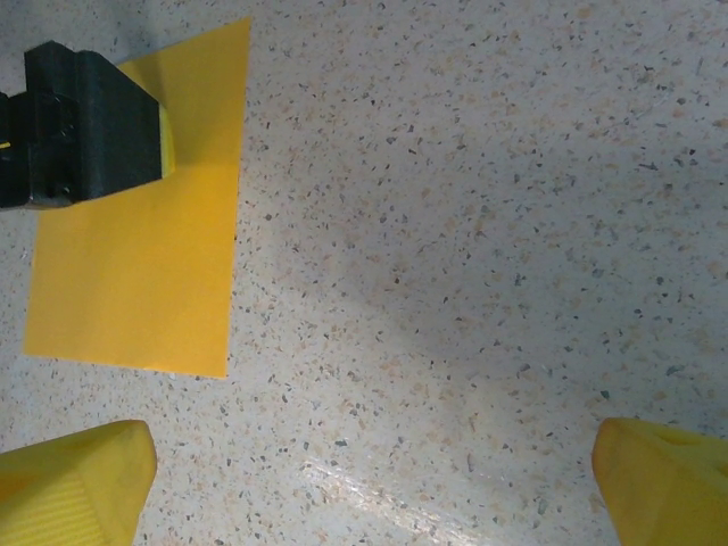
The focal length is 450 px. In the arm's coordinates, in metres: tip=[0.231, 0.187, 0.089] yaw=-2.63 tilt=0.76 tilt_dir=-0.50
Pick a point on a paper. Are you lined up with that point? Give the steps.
Paper: at (132, 281)
Going straight down, the gripper lands at: (472, 402)
Offset right in the image: about -0.199 m
Offset up in the image: about 0.062 m
Image right, in the arm's axes = (cos(yaw), sin(yaw)) = (cos(-2.63), sin(-2.63)) = (-0.872, -0.490)
Image up, in the arm's axes = (-sin(yaw), cos(yaw)) = (0.490, -0.872)
Move = offset right * image right + offset up * image up = -0.199 * (-0.872, -0.490) + 0.062 * (0.490, -0.872) = (0.204, 0.043) m
New position = tip + move = (0.231, 0.187) + (0.204, 0.043) = (0.435, 0.230) m
Distance to move = sqrt(0.204^2 + 0.043^2) = 0.208 m
Lined up (within 0.02 m)? 0.208 >= 0.02, so no
